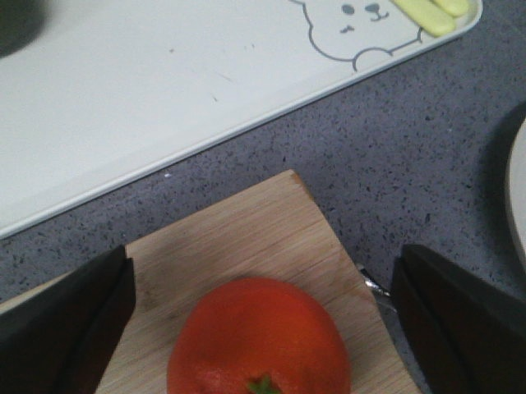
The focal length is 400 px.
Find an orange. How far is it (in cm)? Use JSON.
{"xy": [259, 336], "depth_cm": 14.3}
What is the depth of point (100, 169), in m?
0.233
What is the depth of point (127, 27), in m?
0.277
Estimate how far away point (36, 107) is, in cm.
24.8
